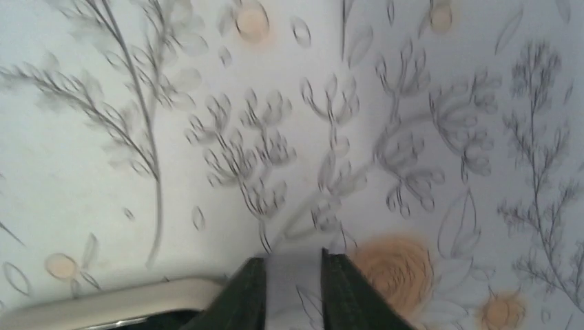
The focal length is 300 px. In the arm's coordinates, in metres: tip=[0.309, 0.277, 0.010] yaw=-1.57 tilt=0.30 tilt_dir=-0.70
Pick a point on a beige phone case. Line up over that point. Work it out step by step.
Beige phone case: pixel (120, 307)
Spot straight below the gripper: (297, 267)
Gap right in the image ≈ -0.053 m
Gap up in the image ≈ -0.004 m
Image right, in the arm's axes = (cos(yaw), sin(yaw)) = (cos(-1.57), sin(-1.57)) = (0.001, -1.000)
Image up, in the arm's axes = (-sin(yaw), cos(yaw)) = (1.000, 0.001)
Move = gap right × image right + gap up × image up = -0.053 × (0.001, -1.000) + (-0.004) × (1.000, 0.001) = (-0.004, 0.053) m
Goal = tip + move = (0.309, 0.277) + (-0.004, 0.053) = (0.305, 0.330) m
Length of the move = √((-0.004)² + 0.053²) = 0.053 m
Lined up before the move (within 0.02 m)? 0.053 ≥ 0.02, so no
